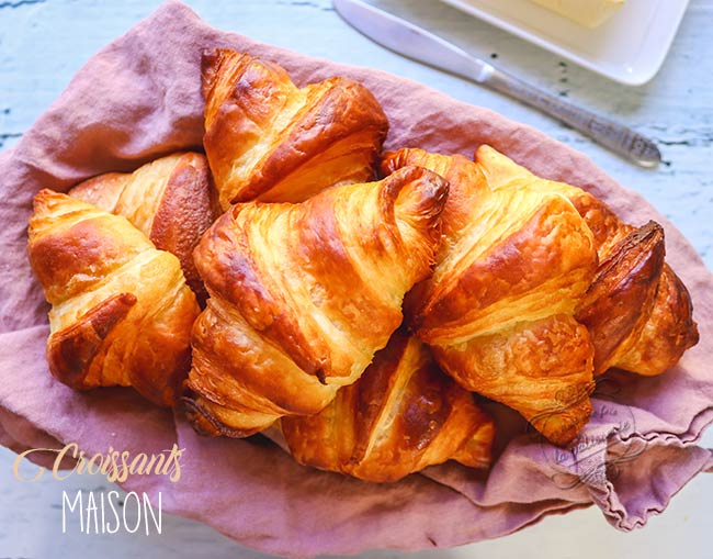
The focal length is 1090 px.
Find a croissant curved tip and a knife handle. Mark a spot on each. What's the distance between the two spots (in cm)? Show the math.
Croissant curved tip: pixel (85, 339), depth ≈ 50.4 cm
Knife handle: pixel (577, 119), depth ≈ 63.5 cm
Difference in the image plane ≈ 28.1 cm
Depth difference = 63.5 − 50.4 = 13.1 cm
Total distance = √(difference in the image plane² + depth difference²) = √(28.1² + 13.1²) = 31.0 cm
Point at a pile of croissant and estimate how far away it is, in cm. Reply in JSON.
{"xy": [347, 286], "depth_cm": 47.2}
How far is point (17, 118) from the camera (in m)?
0.642
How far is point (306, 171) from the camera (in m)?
0.514
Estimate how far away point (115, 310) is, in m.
0.500
